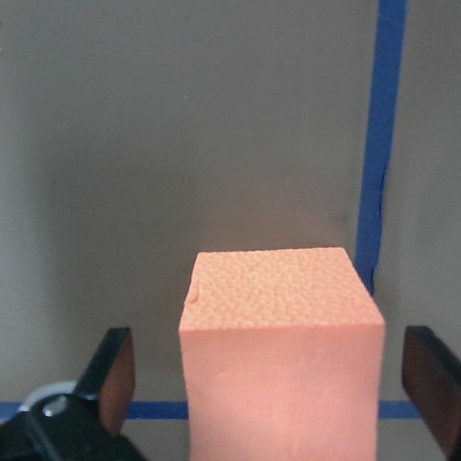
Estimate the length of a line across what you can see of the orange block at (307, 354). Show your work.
True span ≈ 5.9 cm
Edge pixels: (182, 354), (381, 354)
Span in the image = 381 - 182 = 199 px
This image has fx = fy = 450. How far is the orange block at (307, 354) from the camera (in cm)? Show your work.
Distance = focal length · true span / span in the image = 450 · 5.9 / 199 = 13.3 cm
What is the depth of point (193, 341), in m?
0.133
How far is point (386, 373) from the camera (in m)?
0.203
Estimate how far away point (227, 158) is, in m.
0.174
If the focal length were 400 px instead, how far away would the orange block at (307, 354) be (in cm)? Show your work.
Distance = focal length · true span / span in the image = 400 · 5.9 / 199 = 11.9 cm
